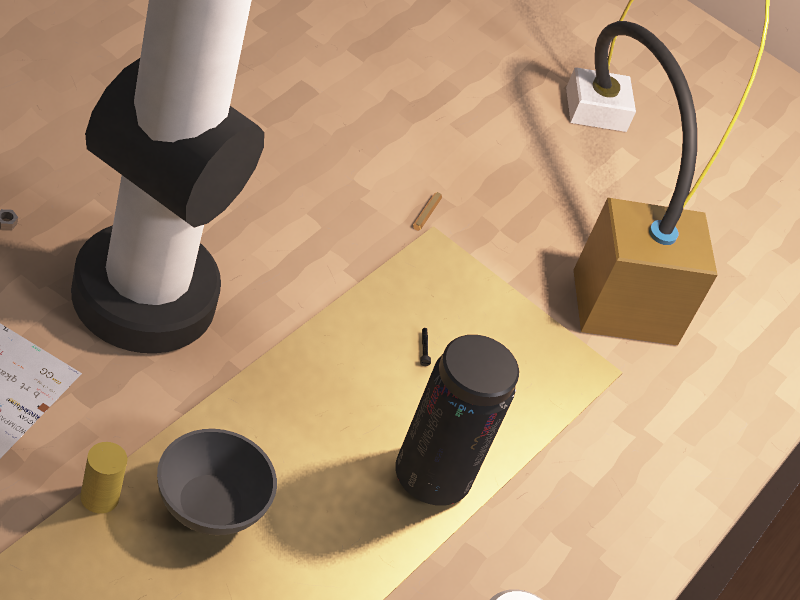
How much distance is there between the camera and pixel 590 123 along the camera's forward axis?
171.9 centimetres

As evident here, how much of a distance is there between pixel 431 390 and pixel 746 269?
1.535 ft

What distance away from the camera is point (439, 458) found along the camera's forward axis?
132.7 cm

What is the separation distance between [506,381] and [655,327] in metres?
0.29

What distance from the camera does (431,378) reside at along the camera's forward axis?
130.1 centimetres

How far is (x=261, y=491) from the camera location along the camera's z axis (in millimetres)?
1326

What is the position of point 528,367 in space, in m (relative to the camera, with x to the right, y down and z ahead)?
(0.110, 0.058, 1.496)

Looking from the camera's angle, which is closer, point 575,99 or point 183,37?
point 183,37

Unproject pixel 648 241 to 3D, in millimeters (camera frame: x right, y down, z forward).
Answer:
(211, -50, 1490)

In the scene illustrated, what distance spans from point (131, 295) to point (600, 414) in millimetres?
407

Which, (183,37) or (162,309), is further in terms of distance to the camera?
(162,309)

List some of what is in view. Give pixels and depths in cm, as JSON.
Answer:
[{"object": "bowl", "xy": [216, 481], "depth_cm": 133.8}, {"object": "jar", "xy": [457, 419], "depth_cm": 129.0}]

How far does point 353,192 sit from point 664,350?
0.31 meters

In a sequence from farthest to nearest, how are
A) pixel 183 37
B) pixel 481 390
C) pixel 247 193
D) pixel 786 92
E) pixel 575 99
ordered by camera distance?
pixel 786 92, pixel 575 99, pixel 247 193, pixel 481 390, pixel 183 37

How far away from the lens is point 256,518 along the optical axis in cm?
128.8

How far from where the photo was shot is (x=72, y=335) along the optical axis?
140.4cm

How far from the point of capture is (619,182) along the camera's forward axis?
1.68m

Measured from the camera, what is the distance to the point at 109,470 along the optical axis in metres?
1.26
